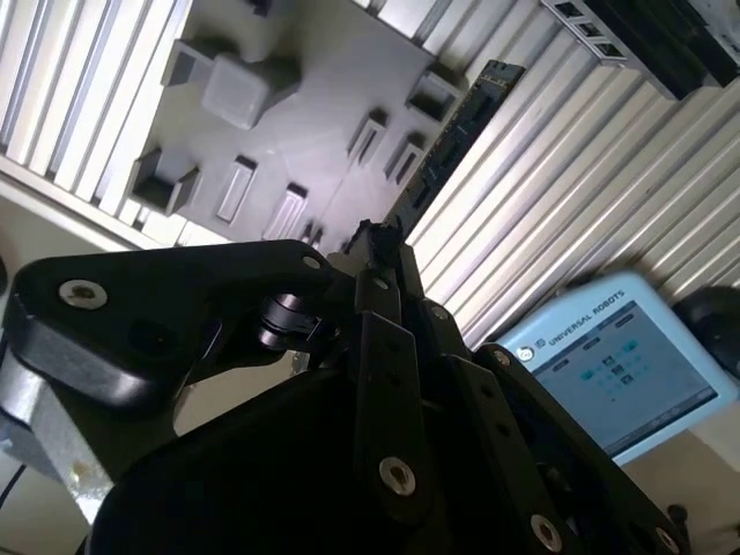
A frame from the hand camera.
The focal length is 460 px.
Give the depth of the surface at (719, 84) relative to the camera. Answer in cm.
The camera is 21.4 cm from the surface at (719, 84).

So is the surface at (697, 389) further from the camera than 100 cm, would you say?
no

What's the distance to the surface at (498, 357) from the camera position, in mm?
Approximately 115 mm.

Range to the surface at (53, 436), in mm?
About 67 mm.

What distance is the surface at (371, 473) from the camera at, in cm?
Around 6.2 cm.

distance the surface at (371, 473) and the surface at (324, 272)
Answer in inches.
Looks like 2.3 in.

